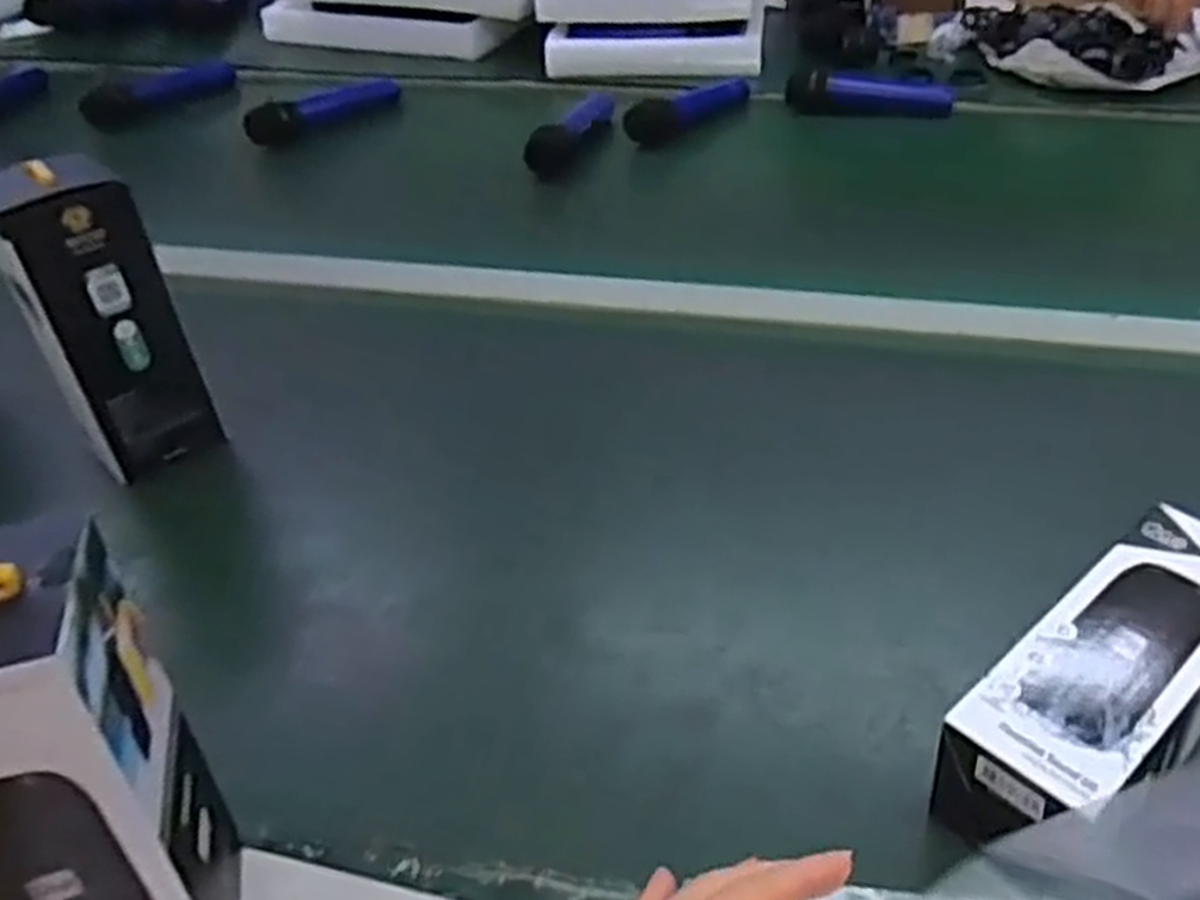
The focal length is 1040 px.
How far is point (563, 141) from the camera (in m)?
1.19
